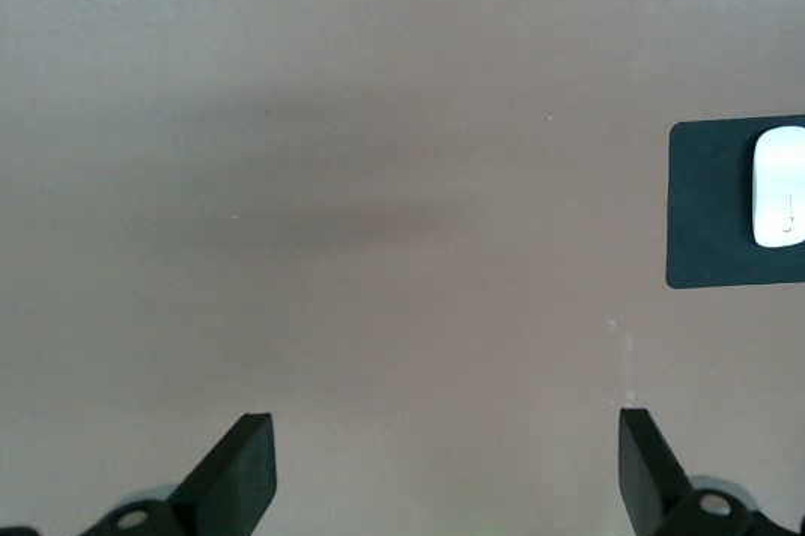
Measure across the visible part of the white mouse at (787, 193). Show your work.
Actual size ~ 10.7 cm
Endpoints: (787, 127), (787, 244)
Size in pixels = 244 - 127 = 117 px
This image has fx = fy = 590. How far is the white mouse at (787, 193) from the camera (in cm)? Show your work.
Depth = focal length * actual size / size in pixels = 590 * 10.7 / 117 = 54.0 cm
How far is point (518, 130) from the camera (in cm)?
51.3
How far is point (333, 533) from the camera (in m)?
0.666
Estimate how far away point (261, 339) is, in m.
0.586
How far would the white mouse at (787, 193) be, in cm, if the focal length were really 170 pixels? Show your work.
Depth = focal length * actual size / size in pixels = 170 * 10.7 / 117 = 15.5 cm
